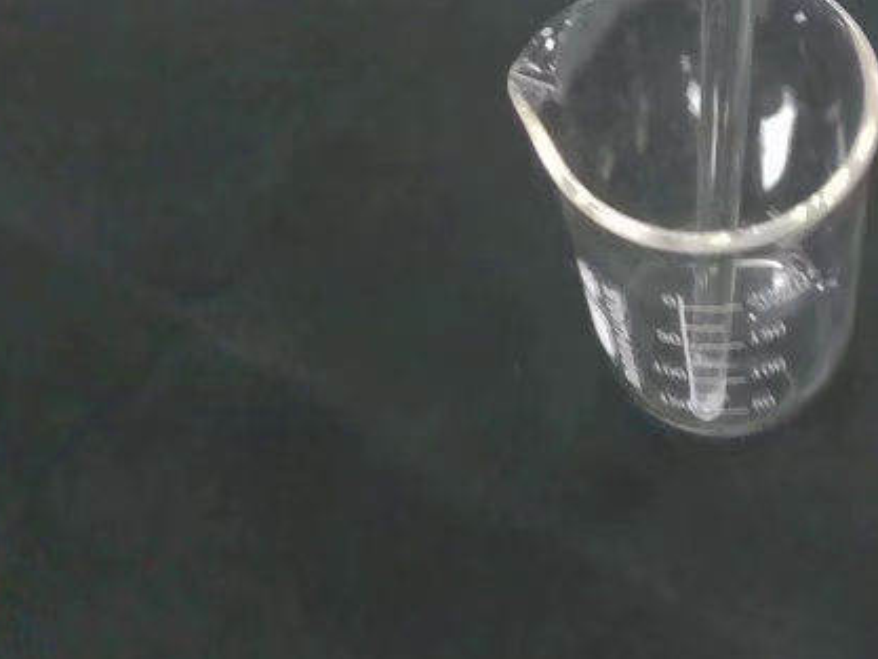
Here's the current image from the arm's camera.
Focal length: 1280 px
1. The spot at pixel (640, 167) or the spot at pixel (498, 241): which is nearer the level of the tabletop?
The one that's lower is the spot at pixel (498, 241).
